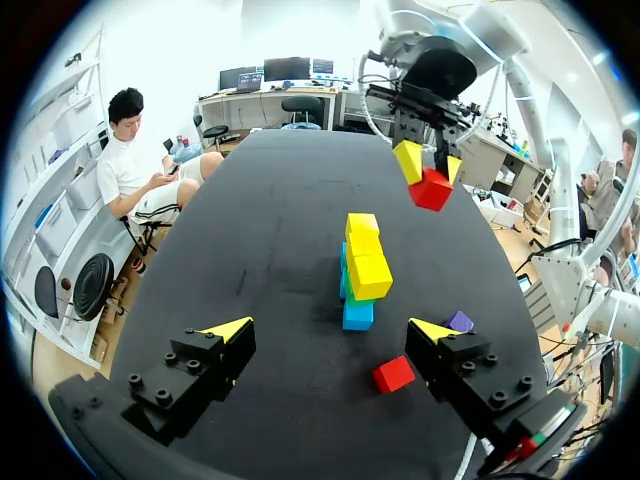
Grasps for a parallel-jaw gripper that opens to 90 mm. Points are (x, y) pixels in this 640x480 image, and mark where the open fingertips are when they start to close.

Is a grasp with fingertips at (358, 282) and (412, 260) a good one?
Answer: No

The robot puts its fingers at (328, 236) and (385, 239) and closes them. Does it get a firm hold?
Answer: Yes

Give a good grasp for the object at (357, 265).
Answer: [[334, 280], [383, 248]]

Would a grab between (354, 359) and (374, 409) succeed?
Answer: No

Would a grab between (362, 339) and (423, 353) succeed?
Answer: No

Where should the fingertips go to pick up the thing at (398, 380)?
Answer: [[356, 369], [421, 379]]

